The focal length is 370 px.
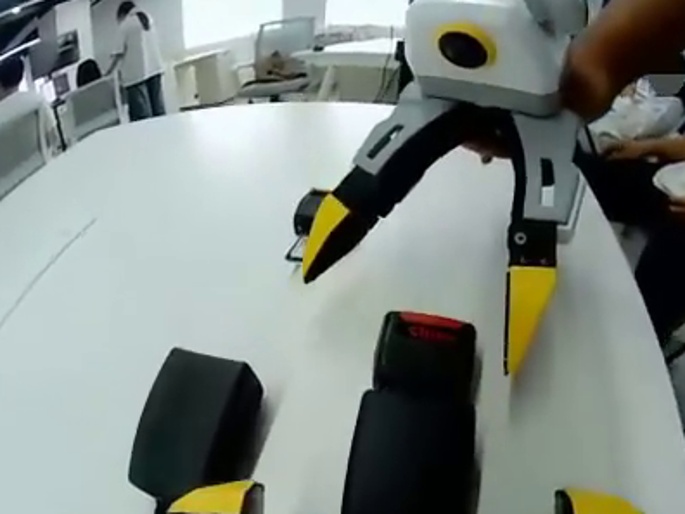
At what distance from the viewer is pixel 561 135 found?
153 mm

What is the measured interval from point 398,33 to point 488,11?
14.668 ft

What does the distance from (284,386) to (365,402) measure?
59 millimetres

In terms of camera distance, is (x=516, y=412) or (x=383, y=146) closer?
(x=516, y=412)

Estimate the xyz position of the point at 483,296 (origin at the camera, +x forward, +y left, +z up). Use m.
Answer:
(0.237, -0.096, -0.026)

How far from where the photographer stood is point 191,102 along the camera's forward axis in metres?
4.00

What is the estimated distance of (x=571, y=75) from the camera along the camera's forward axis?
0.528 ft

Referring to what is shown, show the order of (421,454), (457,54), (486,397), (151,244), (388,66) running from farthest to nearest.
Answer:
(388,66) > (151,244) > (486,397) > (457,54) > (421,454)

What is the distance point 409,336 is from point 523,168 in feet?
0.34

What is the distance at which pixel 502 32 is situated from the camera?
0.12 m

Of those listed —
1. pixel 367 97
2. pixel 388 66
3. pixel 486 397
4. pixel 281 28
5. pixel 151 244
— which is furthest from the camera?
pixel 281 28

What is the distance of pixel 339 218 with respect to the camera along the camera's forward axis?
203 millimetres

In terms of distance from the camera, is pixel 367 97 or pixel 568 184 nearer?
pixel 568 184

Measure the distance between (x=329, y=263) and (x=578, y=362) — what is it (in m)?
0.17

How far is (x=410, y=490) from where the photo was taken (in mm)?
115

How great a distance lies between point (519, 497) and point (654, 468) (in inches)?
3.52

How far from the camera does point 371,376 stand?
0.633 feet

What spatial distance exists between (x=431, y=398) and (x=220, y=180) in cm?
36.0

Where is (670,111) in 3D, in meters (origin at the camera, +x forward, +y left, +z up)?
(1.125, -1.481, 0.800)

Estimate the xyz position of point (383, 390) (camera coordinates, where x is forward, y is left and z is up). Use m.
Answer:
(0.168, -0.019, -0.064)

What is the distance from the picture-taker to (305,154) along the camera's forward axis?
0.46 metres

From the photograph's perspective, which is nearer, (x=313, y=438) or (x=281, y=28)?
(x=313, y=438)

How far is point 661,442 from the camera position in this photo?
0.429 feet
